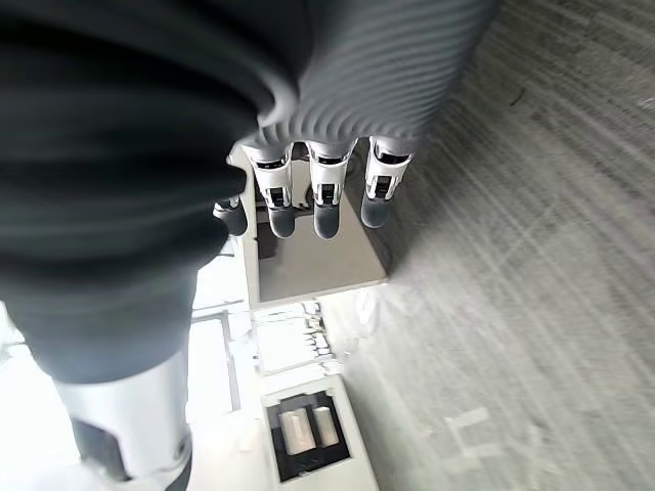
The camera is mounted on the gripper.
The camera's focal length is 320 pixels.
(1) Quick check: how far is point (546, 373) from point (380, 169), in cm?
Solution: About 77.1 cm
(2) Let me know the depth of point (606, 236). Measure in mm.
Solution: About 567 mm
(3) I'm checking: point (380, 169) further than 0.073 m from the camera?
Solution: Yes
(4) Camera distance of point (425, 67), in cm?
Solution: About 7.7 cm
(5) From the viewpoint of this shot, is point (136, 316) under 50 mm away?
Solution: No
